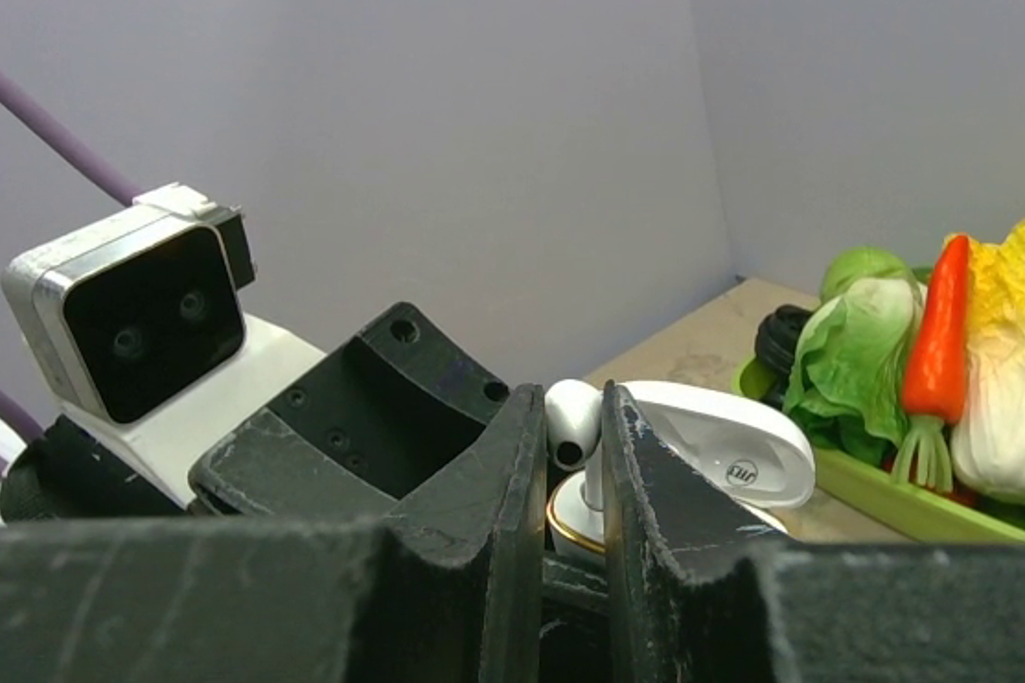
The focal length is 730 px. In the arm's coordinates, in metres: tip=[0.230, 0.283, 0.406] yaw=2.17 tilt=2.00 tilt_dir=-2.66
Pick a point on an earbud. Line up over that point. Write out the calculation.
Earbud: pixel (573, 402)
Spot straight below the gripper: (574, 400)
Gap right in the image ~ -0.001 m
Gap up in the image ~ -0.003 m
Image right, in the arm's axes = (cos(yaw), sin(yaw)) = (cos(2.17), sin(2.17)) = (-0.564, 0.826)
Image up, in the arm's axes = (-sin(yaw), cos(yaw)) = (-0.826, -0.564)
Move = gap right * image right + gap up * image up = -0.001 * (-0.564, 0.826) + (-0.003) * (-0.826, -0.564) = (0.003, 0.001) m
Target = tip + move = (0.230, 0.283) + (0.003, 0.001) = (0.233, 0.284) m
Distance to move = sqrt(0.003**2 + 0.001**2) = 0.003 m
Lined up before the move (within 0.02 m)? 0.003 < 0.02, so yes
